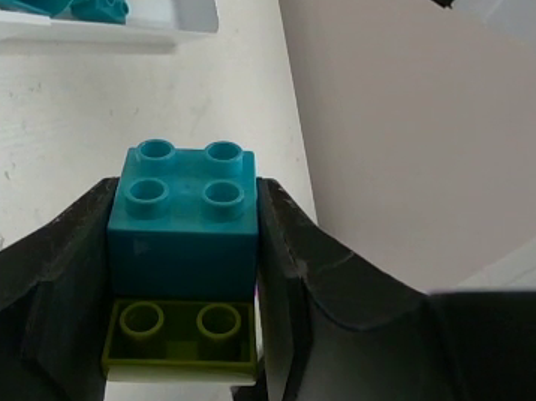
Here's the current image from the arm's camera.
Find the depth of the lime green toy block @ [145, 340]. 0.115 m
